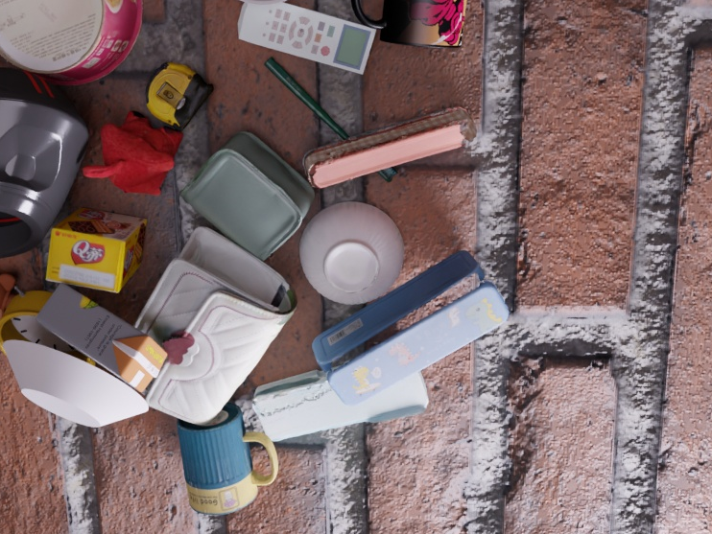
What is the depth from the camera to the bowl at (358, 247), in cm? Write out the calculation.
Edge pixels: (299, 253), (404, 253)
Real size parallel to the image plane ≈ 11.6 cm
Size in the image = 404 - 299 = 105 px
Focal length ≈ 880 px
Depth = focal length · real size / size in the image = 880 · 11.6 / 105 = 97.2 cm
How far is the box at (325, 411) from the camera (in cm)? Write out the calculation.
Edge pixels: (254, 412), (424, 380)
Real size parallel to the image plane ≈ 20.2 cm
Size in the image = √((424 - 254)² + (412 - 380)²) = 173 px
Depth = focal length · real size / size in the image = 880 · 20.2 / 173 = 102.8 cm
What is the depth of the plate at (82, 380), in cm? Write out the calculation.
Edge pixels: (2, 346), (148, 409)
Real size parallel to the image plane ≈ 17.3 cm
Size in the image = √((148 - 2)² + (409 - 346)²) = 159 px
Depth = focal length · real size / size in the image = 880 · 17.3 / 159 = 95.7 cm
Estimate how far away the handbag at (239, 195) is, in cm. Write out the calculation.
Edge pixels: (208, 158), (294, 234)
Real size parallel to the image plane ≈ 12.6 cm
Size in the image = √((294 - 208)² + (234 - 158)²) = 115 px
Depth = focal length · real size / size in the image = 880 · 12.6 / 115 = 96.4 cm
